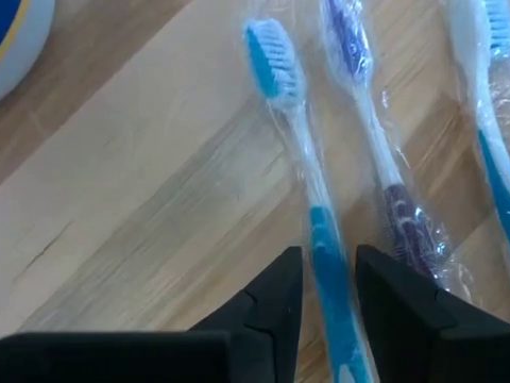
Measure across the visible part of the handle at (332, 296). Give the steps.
Physical span ~ 1.0 cm
Edge pixels: (320, 299), (351, 292)
Span in pixels = sqrt((351 - 320)**2 + (299 - 292)**2) = 32 px
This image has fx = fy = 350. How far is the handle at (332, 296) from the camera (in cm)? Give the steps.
Depth = focal length * physical span / span in pixels = 350 * 1.0 / 32 = 10.9 cm
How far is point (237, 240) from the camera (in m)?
0.12
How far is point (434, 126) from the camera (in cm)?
11.8
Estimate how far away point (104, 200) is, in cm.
12.1
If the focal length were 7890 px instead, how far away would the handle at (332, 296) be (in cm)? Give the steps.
Depth = focal length * physical span / span in pixels = 7890 * 1.0 / 32 = 246.6 cm
